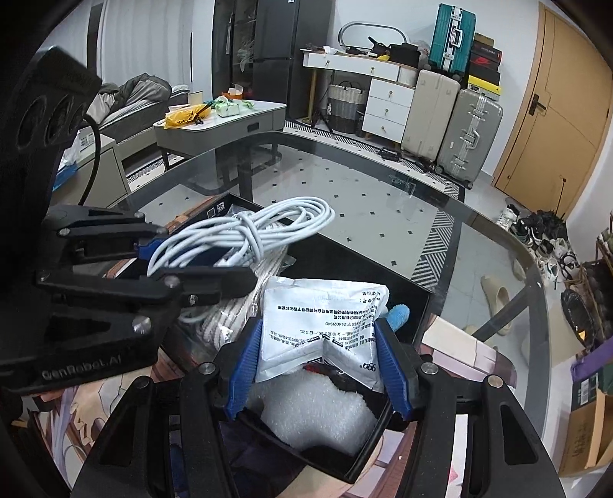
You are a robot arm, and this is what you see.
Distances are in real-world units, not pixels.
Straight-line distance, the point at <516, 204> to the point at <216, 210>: 96.2 inches.
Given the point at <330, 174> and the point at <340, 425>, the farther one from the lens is the point at <330, 174>.
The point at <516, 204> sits 61.7 inches from the camera.
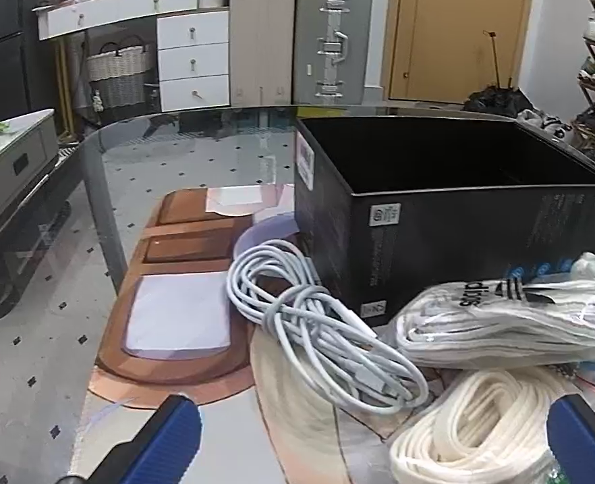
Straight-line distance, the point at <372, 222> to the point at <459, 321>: 2.1 inches.
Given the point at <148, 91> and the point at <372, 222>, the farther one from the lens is the point at <148, 91>.
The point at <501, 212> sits 6.8 inches from the camera.
